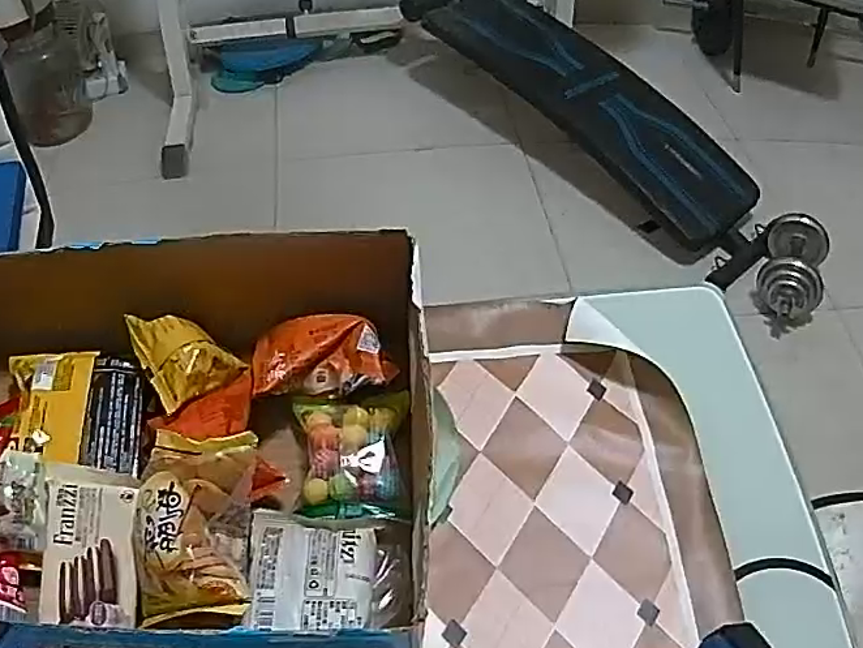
Move the yellow chip bag @ 184,365, not the camera: which way, horizontally, gets it centred in the image?
right
Relative to the orange bag @ 314,353, how far left/right, up/down and forward/back is the yellow chip bag @ 184,365, using the camera's directions? In meters, please. No need to be exact. Positive means right and down and forward.
[-0.08, 0.01, -0.01]
Suppose the fingers open to 0.08 m. Is the orange bag @ 314,353 narrow enough to slip between them? Reply YES or NO.
YES
